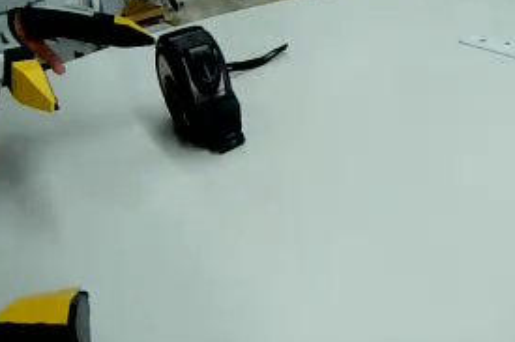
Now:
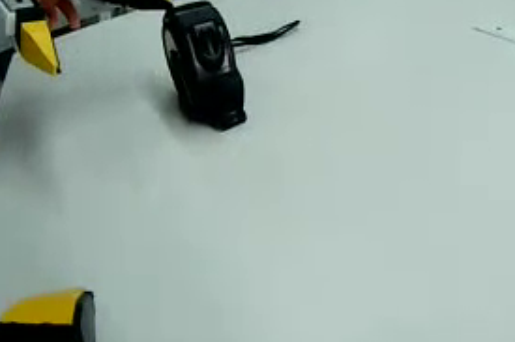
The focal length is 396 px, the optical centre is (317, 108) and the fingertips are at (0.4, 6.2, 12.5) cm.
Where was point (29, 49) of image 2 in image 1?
[23, 89]
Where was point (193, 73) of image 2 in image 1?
[190, 97]
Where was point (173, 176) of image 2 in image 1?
[170, 200]
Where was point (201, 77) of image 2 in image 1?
[197, 101]
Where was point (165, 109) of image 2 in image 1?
[161, 134]
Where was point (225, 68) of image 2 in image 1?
[221, 91]
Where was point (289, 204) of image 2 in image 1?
[294, 219]
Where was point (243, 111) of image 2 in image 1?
[241, 133]
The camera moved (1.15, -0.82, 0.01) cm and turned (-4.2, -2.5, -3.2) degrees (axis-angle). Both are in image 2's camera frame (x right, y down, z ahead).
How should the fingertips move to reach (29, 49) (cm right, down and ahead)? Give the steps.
Same point in image 1: (23, 89)
Lens distortion: too large to triangulate
Estimated depth ≈ 22.1 cm
Right of the camera ≈ -20.1 cm
Down from the camera ≈ -4.1 cm
From the fingertips = (right, down, depth) - fingertips = (-20.1, -4.1, 22.1) - (0.4, 6.2, 12.5) = (-20.5, -10.3, 9.6) cm
If I closed now, would that point be between the fingertips? no
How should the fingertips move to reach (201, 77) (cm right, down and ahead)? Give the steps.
Same point in image 1: (197, 101)
Lens distortion: small
With the camera's turn undone = (197, 101) rotated by (4.2, 2.5, 3.2) degrees = (217, 66)
Parallax in x = 217 - 201 = 16 px
Pixels from centre = 217 - 317 = -100 px
Depth = (focal length · move right - pixels from centre · move ahead) / parallax = (396 · 1.15 - (-100) · 0.01) / 16 = (455.4 - (-1)) / 16 = 456.4 / 16 = 28.5 cm
Right of the camera ≈ -8.6 cm
Down from the camera ≈ -2.3 cm
From the fingertips = (right, down, depth) - fingertips = (-8.6, -2.3, 28.5) - (0.4, 6.2, 12.5) = (-9.0, -8.5, 16.0) cm
If I closed now, would that point be between the fingertips? no
